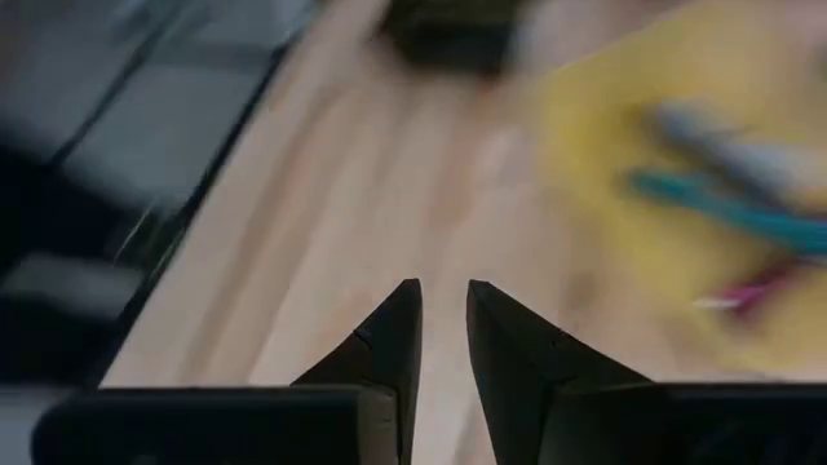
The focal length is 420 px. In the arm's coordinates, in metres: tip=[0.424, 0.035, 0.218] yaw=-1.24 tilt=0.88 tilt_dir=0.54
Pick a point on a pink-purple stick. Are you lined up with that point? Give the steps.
Pink-purple stick: pixel (756, 291)
Spot straight below the gripper: (502, 403)
Offset right in the image ≈ 0.178 m
Offset up in the image ≈ 0.067 m
Image right, in the arm's axes = (cos(yaw), sin(yaw)) = (cos(-1.24), sin(-1.24)) = (0.325, -0.946)
Image up, in the arm's axes = (-sin(yaw), cos(yaw)) = (0.946, 0.325)
Move = offset right × image right + offset up × image up = 0.178 × (0.325, -0.946) + 0.067 × (0.946, 0.325) = (0.121, -0.147) m
Target = tip + move = (0.424, 0.035) + (0.121, -0.147) = (0.545, -0.112) m
Distance to move = √(0.121² + (-0.147)²) = 0.190 m
Lined up (within 0.02 m)? 0.190 ≥ 0.02, so no
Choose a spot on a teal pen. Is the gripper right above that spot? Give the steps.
Teal pen: pixel (724, 213)
Spot straight below the gripper: (502, 403)
Offset right in the image ≈ 0.176 m
Offset up in the image ≈ 0.127 m
Image right, in the arm's axes = (cos(yaw), sin(yaw)) = (cos(-1.24), sin(-1.24)) = (0.325, -0.946)
Image up, in the arm's axes = (-sin(yaw), cos(yaw)) = (0.946, 0.325)
Move = offset right × image right + offset up × image up = 0.176 × (0.325, -0.946) + 0.127 × (0.946, 0.325) = (0.177, -0.125) m
Target = tip + move = (0.424, 0.035) + (0.177, -0.125) = (0.601, -0.090) m
Distance to move = √(0.177² + (-0.125)²) = 0.217 m
Lined up (within 0.02 m)? 0.217 ≥ 0.02, so no
